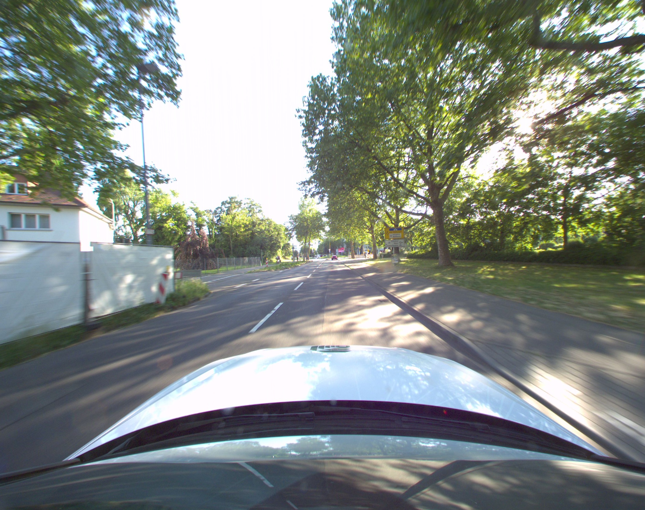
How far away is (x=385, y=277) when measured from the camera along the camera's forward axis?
14727 millimetres

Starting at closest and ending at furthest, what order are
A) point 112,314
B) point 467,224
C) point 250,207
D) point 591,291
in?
point 112,314 < point 591,291 < point 467,224 < point 250,207

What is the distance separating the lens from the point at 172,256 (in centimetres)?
898

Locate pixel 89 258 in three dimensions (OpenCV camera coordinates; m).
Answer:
(-5.63, 0.12, 5.73)

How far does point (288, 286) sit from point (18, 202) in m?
26.9

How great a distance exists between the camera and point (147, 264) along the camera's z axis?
24.9 ft

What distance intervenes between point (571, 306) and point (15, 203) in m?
36.4

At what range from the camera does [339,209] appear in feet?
103

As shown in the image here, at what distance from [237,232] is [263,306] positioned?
2150 inches

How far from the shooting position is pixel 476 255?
2661 centimetres

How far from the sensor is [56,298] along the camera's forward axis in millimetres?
4924

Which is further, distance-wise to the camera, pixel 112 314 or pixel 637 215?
pixel 637 215

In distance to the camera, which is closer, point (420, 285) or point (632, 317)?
point (632, 317)

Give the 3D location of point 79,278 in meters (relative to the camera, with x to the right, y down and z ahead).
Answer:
(-5.54, 0.56, 5.40)

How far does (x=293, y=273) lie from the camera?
21129mm

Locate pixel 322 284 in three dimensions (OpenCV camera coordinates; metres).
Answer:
(-0.21, 1.56, 12.39)

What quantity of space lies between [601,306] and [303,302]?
7.19m

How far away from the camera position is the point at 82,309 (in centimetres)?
541

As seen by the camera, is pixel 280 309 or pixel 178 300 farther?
pixel 178 300

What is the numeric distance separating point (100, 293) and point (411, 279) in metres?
12.1

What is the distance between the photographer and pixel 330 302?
25.1 feet

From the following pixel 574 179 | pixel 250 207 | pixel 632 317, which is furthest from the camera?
pixel 250 207

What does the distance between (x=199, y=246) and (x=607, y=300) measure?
37232 millimetres
